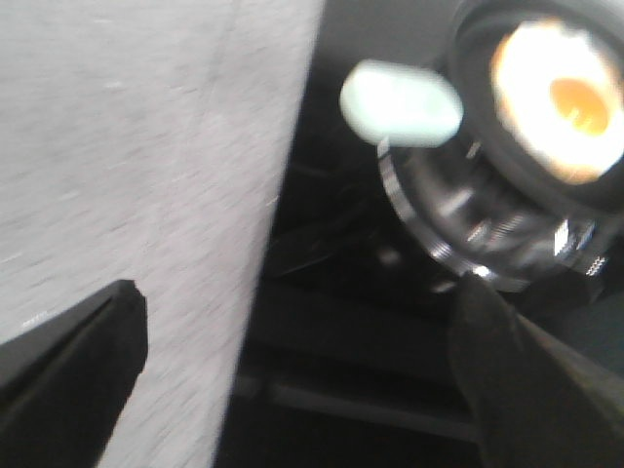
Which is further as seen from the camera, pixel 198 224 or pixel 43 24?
pixel 43 24

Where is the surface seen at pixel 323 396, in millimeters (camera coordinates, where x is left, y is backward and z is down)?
(-6, -254, 97)

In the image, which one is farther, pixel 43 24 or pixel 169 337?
pixel 43 24

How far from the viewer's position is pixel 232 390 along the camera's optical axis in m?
0.24

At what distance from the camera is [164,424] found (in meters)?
0.23

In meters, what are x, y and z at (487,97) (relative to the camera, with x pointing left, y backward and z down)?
(-0.103, -0.284, -0.068)

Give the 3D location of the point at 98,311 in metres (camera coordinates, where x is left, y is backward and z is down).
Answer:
(0.038, -0.086, 0.018)

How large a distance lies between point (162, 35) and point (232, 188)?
0.393ft

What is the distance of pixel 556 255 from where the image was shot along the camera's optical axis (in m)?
0.32

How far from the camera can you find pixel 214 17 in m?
0.34

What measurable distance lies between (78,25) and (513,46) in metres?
0.27

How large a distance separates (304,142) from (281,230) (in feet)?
0.21

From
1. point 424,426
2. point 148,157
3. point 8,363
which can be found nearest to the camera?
point 8,363

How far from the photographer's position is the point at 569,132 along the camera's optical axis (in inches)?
10.81

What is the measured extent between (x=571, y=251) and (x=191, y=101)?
26.8 centimetres

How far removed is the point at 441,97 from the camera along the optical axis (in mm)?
220

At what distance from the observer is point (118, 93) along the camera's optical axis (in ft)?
0.97

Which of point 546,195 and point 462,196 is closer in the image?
point 546,195

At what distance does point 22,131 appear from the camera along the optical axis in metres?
0.27

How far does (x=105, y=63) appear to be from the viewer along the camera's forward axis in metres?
0.30

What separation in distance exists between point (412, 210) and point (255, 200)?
0.10 meters

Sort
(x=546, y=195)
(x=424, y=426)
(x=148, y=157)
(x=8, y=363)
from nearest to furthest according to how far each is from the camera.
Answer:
1. (x=8, y=363)
2. (x=546, y=195)
3. (x=424, y=426)
4. (x=148, y=157)

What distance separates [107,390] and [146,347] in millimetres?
16
